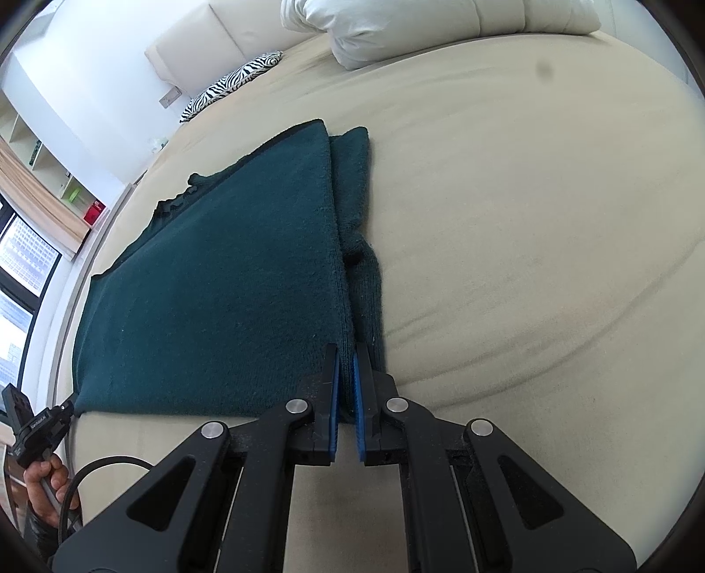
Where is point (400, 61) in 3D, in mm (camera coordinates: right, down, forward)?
(87, -350, 313)

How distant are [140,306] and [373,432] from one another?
0.853ft

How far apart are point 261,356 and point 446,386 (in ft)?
0.314

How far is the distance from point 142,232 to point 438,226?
393 millimetres

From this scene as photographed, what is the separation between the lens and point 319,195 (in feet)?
0.586

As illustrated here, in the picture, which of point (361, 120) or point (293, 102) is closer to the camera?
point (361, 120)

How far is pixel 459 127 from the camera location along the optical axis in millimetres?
181

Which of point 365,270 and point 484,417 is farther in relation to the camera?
point 365,270

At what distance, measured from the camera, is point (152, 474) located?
0.042 meters

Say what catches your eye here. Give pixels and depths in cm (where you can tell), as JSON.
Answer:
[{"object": "window", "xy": [27, 247]}, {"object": "folded sleeve", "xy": [361, 273], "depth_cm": 14.5}]

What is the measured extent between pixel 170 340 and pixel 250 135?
0.322 m

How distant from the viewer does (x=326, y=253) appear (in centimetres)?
15.1

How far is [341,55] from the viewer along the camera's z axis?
36.5 centimetres

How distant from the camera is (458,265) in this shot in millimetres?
128

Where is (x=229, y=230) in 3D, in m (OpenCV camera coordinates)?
(-0.093, -0.043, 0.203)

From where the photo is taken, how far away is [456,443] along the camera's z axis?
0.207 feet

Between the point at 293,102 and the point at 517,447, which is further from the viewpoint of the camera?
the point at 293,102

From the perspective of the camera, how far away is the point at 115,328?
22.4 centimetres
